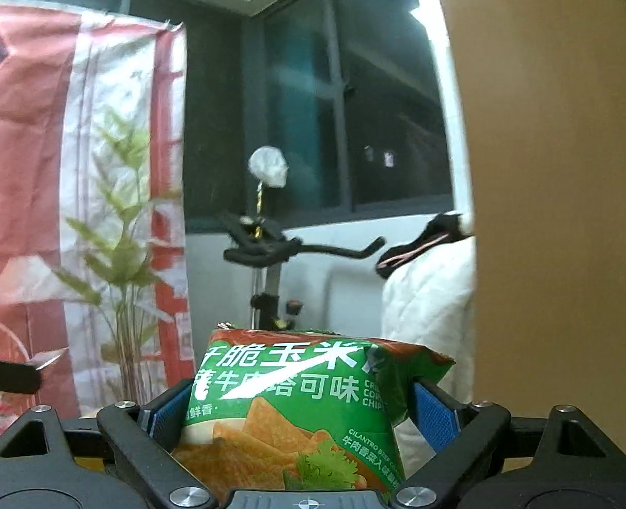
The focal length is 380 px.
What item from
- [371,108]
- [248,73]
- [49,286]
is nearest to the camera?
[49,286]

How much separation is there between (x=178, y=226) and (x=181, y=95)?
1.391 feet

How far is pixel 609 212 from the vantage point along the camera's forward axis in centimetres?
35.2

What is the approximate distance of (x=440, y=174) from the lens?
1.246m

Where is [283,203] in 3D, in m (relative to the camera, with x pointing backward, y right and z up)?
(-1.764, -0.136, 0.236)

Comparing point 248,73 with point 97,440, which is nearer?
point 97,440

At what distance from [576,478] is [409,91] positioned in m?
1.450

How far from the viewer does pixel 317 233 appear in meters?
1.502

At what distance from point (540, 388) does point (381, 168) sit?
1.126m

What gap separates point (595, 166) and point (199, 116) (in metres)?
1.624

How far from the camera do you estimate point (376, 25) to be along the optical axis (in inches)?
54.49

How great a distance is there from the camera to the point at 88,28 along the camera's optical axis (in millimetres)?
860

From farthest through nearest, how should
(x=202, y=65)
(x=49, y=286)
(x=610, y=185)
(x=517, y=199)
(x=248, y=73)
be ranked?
(x=248, y=73)
(x=202, y=65)
(x=49, y=286)
(x=517, y=199)
(x=610, y=185)

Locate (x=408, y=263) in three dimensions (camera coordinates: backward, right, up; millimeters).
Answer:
(-862, 218, -19)

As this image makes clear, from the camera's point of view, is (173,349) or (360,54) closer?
(173,349)

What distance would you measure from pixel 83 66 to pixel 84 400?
3.055 ft

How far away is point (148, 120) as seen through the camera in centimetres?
103.0

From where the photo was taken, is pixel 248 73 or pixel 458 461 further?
pixel 248 73

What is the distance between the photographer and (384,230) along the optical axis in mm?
1252

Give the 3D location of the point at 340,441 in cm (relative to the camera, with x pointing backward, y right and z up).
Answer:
(-9.5, 0.7, -5.0)

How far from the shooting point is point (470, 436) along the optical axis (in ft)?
0.241

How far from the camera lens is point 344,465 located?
91mm

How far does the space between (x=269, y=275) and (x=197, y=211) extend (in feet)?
1.921
